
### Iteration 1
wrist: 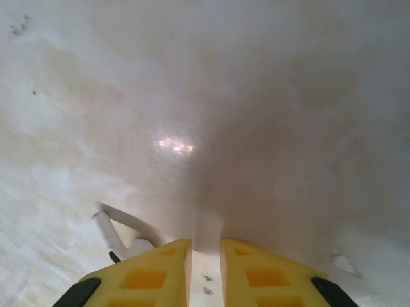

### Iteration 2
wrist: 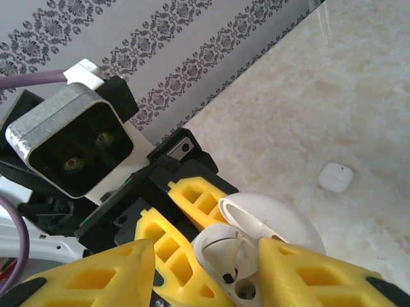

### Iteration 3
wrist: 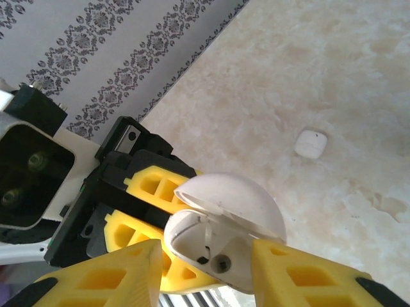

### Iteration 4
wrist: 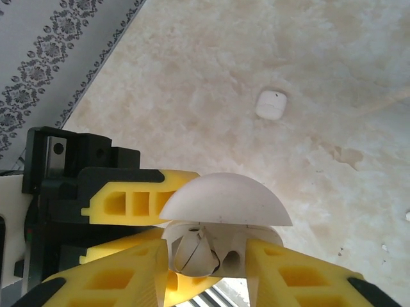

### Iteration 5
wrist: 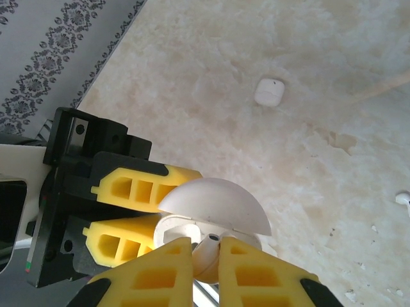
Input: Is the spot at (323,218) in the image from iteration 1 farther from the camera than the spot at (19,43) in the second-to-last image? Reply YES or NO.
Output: NO
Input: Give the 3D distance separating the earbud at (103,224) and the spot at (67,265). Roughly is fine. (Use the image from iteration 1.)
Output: roughly 6 centimetres
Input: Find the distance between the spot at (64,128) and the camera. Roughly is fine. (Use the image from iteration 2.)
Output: roughly 10 centimetres
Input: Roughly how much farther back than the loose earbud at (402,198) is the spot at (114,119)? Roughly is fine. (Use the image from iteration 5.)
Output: roughly 21 centimetres
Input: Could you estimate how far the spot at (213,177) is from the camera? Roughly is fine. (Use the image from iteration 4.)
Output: roughly 9 centimetres
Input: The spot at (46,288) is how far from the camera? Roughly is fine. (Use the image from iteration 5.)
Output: roughly 52 centimetres
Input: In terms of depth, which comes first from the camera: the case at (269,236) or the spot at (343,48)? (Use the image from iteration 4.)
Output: the case at (269,236)
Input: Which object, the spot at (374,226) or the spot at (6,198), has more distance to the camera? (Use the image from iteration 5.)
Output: the spot at (374,226)
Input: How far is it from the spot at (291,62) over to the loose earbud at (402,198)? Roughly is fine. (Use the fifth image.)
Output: roughly 26 centimetres
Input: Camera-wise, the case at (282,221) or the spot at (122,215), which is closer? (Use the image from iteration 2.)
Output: the case at (282,221)
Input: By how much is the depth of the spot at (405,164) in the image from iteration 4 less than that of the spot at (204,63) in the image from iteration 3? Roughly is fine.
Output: 29 centimetres
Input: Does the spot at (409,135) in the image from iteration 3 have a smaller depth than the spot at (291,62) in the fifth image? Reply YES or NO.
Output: YES
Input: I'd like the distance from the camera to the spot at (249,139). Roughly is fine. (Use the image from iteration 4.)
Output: roughly 42 centimetres
